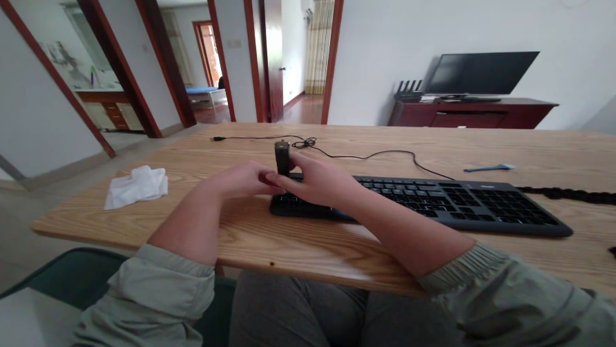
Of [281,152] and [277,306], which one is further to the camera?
[277,306]

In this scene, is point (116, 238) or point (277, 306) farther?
point (277, 306)

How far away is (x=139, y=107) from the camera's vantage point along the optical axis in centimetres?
226.8

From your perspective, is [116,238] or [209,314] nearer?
[116,238]

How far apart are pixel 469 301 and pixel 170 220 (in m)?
0.32

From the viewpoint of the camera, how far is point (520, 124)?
2.20 metres

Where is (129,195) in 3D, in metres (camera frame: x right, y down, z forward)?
(-0.347, 0.057, 0.366)

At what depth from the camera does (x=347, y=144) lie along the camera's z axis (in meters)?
0.66

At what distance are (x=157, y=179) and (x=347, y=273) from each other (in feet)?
1.40

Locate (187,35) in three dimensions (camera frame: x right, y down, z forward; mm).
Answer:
(-2691, -4071, 4567)

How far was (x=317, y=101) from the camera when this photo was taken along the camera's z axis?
5777 millimetres

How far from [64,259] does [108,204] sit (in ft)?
1.82

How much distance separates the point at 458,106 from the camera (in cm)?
221.9

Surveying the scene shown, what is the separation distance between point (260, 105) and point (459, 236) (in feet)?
9.18

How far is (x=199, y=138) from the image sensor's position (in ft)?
2.28

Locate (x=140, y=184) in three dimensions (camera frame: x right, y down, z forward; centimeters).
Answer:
(-35.4, 3.1, 40.1)

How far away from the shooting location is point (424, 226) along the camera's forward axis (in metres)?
0.24

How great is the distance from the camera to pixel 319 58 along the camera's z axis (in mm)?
5629

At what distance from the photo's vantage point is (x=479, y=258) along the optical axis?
21.8 centimetres

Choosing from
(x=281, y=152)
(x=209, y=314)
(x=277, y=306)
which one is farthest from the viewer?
(x=209, y=314)

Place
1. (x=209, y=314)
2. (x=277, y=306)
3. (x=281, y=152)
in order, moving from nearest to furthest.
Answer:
(x=281, y=152), (x=277, y=306), (x=209, y=314)

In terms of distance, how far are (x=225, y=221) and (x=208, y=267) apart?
10.4 centimetres

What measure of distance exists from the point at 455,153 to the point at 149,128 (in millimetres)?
3150
